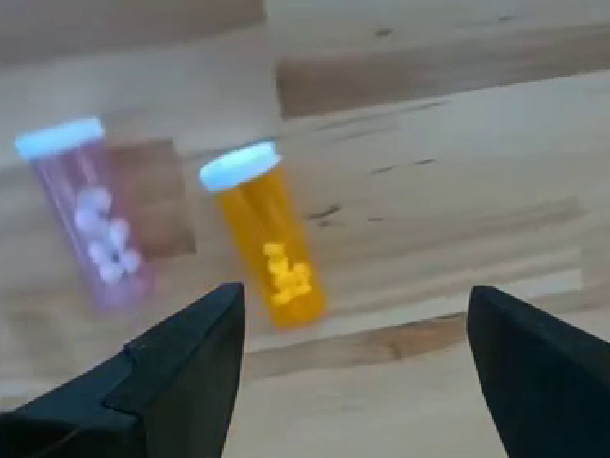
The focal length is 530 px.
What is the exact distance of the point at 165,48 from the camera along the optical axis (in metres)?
0.191

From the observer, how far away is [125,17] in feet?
0.617

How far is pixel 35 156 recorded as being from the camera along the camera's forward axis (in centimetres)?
19.3

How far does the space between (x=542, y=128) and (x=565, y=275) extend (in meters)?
0.064

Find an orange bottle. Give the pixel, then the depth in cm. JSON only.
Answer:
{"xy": [267, 234], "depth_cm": 19.7}

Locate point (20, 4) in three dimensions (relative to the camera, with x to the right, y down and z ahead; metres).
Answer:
(-0.099, -0.079, 0.185)

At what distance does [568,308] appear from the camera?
22.7 centimetres

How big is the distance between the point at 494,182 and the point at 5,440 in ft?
0.666

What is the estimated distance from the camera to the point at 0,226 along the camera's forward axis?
203 millimetres

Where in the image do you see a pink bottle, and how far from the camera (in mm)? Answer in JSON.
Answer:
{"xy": [90, 221], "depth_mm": 193}

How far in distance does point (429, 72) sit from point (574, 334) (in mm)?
140

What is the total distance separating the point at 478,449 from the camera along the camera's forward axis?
0.241 meters

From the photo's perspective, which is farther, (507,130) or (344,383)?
(344,383)

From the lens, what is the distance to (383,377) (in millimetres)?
229

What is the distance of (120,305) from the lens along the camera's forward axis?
209 millimetres

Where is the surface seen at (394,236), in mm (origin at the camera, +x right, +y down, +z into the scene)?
(37, 3, 214)

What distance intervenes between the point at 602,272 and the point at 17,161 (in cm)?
24.0
